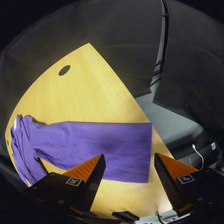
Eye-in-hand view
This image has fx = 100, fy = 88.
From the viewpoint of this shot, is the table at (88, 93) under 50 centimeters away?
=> yes
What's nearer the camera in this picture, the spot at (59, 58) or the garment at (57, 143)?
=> the garment at (57, 143)
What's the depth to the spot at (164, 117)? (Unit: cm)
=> 85.4 centimeters
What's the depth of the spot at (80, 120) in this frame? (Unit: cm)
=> 22.8 centimeters
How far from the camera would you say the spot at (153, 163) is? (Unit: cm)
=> 15.3 centimeters
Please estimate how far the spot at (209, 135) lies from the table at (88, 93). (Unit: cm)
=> 106.4 centimeters
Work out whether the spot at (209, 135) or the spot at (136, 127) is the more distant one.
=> the spot at (209, 135)
